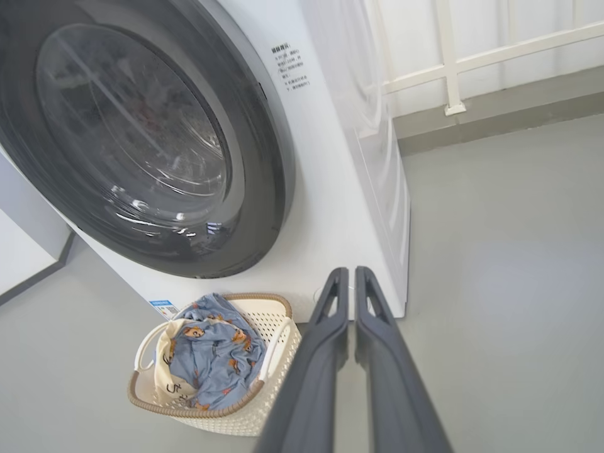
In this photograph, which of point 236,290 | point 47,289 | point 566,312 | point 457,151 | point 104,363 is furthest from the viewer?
point 47,289

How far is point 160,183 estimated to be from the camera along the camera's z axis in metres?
0.575

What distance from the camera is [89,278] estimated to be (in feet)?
4.672

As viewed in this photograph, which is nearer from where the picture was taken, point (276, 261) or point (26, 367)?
point (276, 261)

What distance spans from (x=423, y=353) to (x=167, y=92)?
0.571 m

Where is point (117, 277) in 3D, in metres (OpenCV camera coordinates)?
(-0.722, 0.203, 1.308)

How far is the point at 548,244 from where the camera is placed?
1.860 feet

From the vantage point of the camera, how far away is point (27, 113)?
0.498m

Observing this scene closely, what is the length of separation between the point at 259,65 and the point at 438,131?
34.64 inches

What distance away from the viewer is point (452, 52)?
994 mm

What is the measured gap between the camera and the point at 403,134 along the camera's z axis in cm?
109.5

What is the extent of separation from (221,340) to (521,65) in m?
1.371

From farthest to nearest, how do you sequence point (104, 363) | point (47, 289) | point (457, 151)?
1. point (47, 289)
2. point (457, 151)
3. point (104, 363)

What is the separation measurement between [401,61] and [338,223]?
0.936m

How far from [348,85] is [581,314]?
0.513m

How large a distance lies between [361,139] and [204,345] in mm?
483

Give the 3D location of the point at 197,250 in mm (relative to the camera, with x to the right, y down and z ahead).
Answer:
(-175, 40, 548)

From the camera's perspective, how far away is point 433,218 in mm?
785

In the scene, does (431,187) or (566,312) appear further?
(431,187)

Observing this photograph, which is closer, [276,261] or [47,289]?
[276,261]

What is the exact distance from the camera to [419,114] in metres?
1.190

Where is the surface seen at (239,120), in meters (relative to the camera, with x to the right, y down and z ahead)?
(-0.072, -0.123, 0.370)

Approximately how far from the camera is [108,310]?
112.1cm
